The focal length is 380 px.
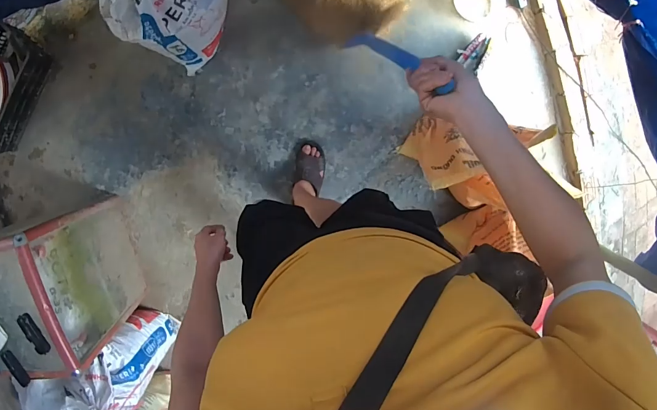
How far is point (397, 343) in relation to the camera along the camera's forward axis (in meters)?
0.239

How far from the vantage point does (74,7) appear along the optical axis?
1.080 meters

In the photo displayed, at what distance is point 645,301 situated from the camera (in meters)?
1.725

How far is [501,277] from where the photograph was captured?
0.452 metres

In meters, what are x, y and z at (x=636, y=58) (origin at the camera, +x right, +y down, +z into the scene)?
(0.825, -0.366, 0.701)

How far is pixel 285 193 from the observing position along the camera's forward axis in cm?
129.9

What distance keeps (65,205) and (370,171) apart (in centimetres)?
121.4

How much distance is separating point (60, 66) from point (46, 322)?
37.75 inches

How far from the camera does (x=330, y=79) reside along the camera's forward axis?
1.231 meters

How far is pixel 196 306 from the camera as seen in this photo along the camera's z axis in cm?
51.7

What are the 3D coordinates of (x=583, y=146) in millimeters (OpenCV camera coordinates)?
(1097, -226, 1350)

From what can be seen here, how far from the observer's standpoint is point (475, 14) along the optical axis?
1.233 metres

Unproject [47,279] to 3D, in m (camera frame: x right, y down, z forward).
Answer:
(-0.812, 0.238, 0.861)

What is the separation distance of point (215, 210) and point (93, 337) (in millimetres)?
609

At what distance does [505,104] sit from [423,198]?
18.23 inches

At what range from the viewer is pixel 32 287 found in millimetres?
684

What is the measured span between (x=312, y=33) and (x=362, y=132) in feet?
1.249
